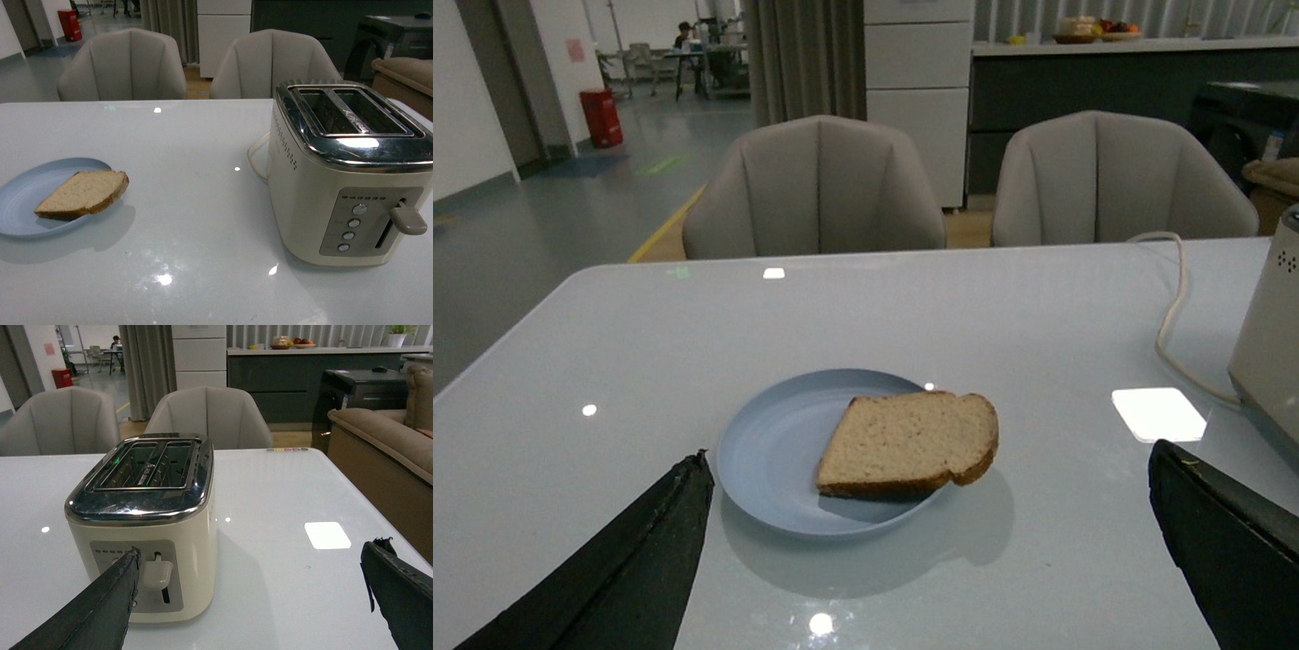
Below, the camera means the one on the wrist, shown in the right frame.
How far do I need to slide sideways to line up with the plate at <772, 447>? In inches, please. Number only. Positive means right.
-3.6

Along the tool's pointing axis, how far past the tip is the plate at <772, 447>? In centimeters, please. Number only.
28.0

